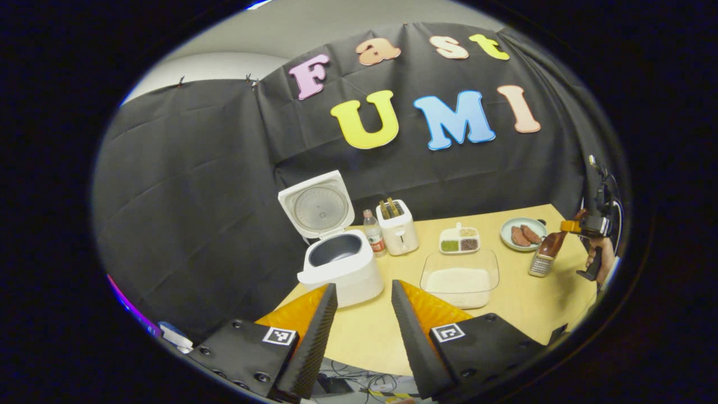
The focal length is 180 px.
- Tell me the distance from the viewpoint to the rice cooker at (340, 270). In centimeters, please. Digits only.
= 49.1
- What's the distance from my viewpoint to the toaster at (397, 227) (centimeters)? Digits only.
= 70.6
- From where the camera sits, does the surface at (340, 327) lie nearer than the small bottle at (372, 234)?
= yes
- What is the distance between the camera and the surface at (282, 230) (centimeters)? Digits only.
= 117.2
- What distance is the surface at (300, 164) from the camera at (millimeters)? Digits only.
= 1186
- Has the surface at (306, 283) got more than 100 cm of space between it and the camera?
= no
